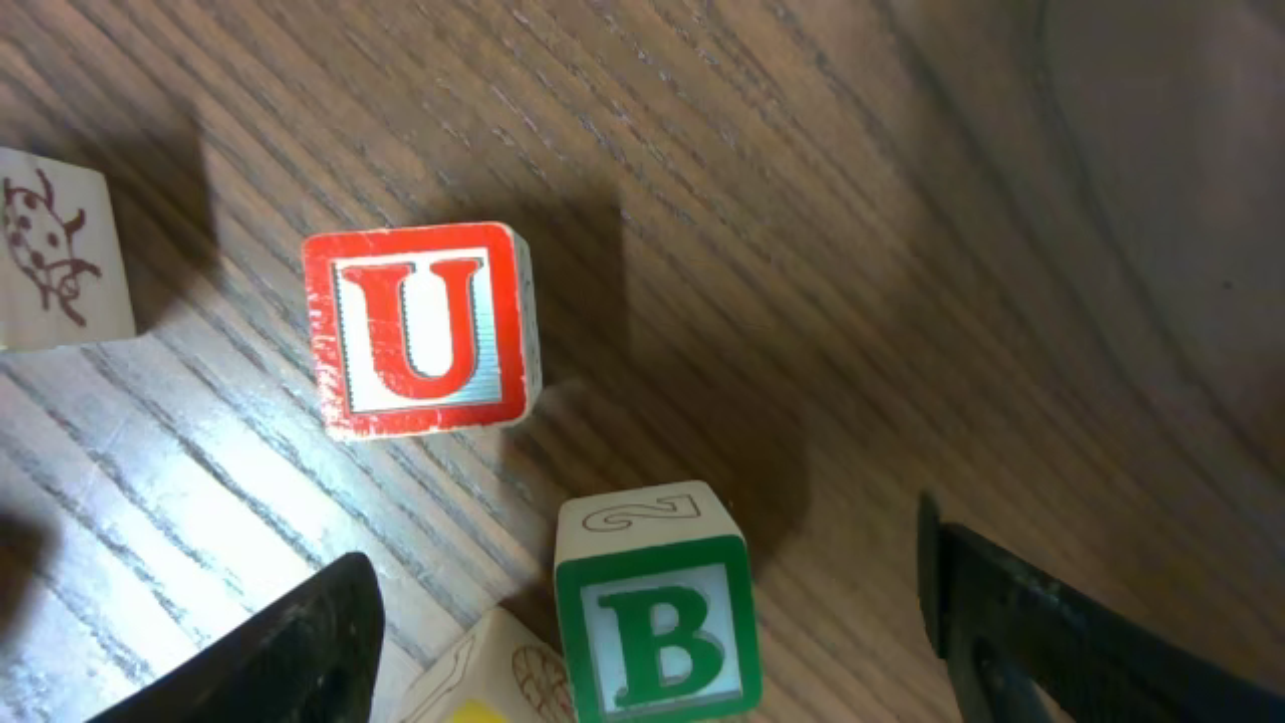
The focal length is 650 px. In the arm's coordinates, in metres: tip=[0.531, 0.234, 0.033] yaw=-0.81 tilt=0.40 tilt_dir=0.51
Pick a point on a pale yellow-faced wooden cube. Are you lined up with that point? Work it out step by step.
Pale yellow-faced wooden cube: at (496, 679)
Where the gripper would land: (630, 580)
Gap right in the picture: about -0.021 m
Gap up in the picture: about -0.020 m
Picture right, in the arm's axes = (cos(yaw), sin(yaw)) = (cos(-0.81), sin(-0.81)) = (0.689, -0.724)
Picture up, in the arm's axes = (-sin(yaw), cos(yaw)) = (0.724, 0.689)
Move = gap right * picture right + gap up * picture up = -0.021 * (0.689, -0.724) + (-0.020) * (0.724, 0.689) = (-0.029, 0.001) m
Target = tip + move = (0.531, 0.234) + (-0.029, 0.001) = (0.502, 0.235) m
Length of the move = sqrt((-0.029)^2 + 0.001^2) = 0.029 m
Lined up (within 0.02 m)? 0.029 >= 0.02, so no
